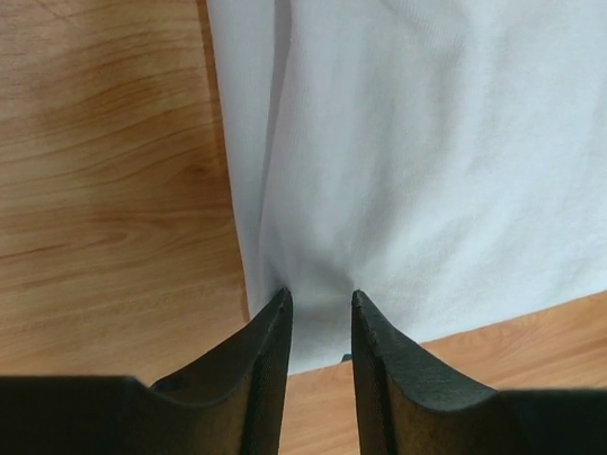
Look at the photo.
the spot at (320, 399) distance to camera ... 189 mm
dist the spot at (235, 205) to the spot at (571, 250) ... 163 mm
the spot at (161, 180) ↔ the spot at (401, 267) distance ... 89 mm
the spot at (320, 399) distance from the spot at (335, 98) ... 128 mm
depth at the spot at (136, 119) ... 110 mm
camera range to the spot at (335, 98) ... 124 mm
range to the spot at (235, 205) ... 130 mm
